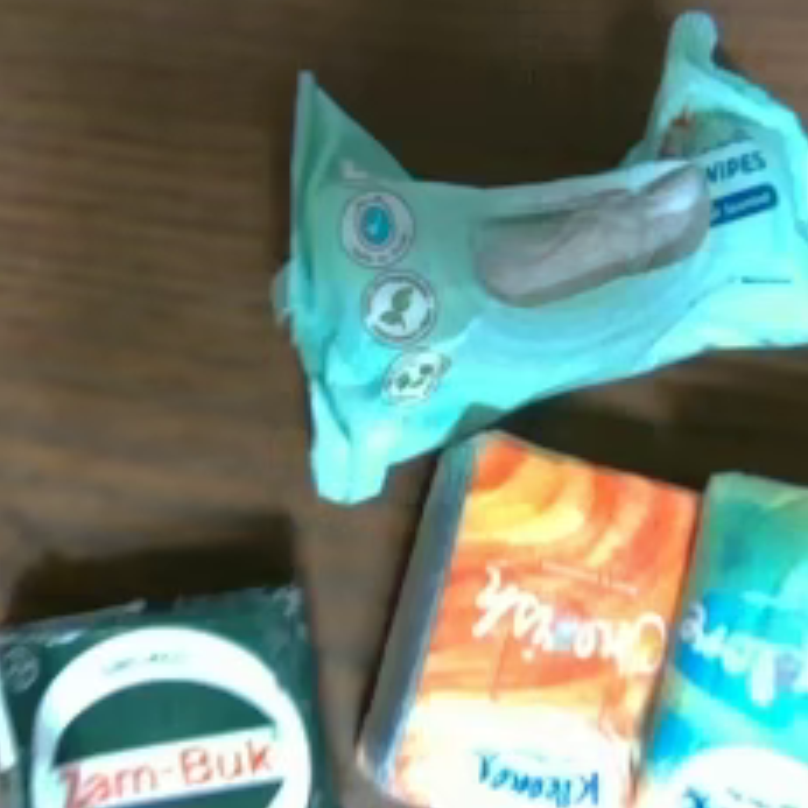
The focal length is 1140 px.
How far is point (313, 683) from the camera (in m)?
0.220
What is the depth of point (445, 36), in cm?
25.0
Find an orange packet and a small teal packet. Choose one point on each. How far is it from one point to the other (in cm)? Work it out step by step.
Orange packet: at (547, 575), depth: about 21.7 cm
Small teal packet: at (477, 299), depth: about 20.9 cm
Difference in the image plane: about 5.4 cm
Depth difference = 21.7 - 20.9 = 0.8 cm
Straight-line distance = sqrt(difference in the image plane^2 + depth difference^2) = sqrt(5.4^2 + 0.8^2) = 5.5 cm
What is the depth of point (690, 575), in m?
0.218
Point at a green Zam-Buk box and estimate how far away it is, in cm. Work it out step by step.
Pixel: (166, 767)
Edge pixels: (7, 797), (324, 744)
Size in the image = sqrt((324 - 7)^2 + (797 - 744)^2) = 321 px
True size: about 6.0 cm
Depth = focal length * true size / size in the image = 1140 * 6.0 / 321 = 21.3 cm
